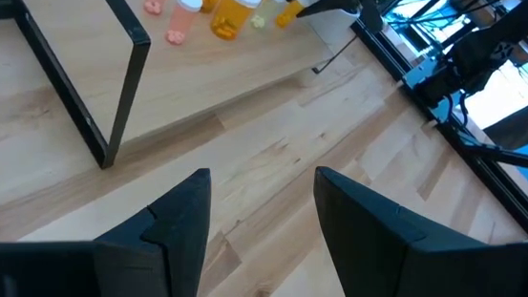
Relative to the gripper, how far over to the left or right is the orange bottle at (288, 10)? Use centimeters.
Right by 7 cm

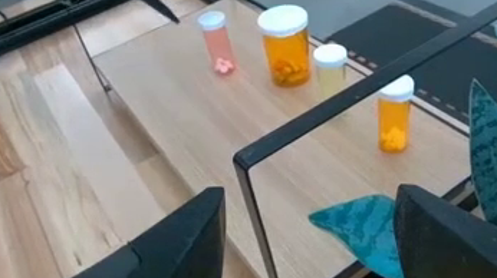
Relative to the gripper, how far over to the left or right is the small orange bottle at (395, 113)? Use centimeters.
Right by 8 cm

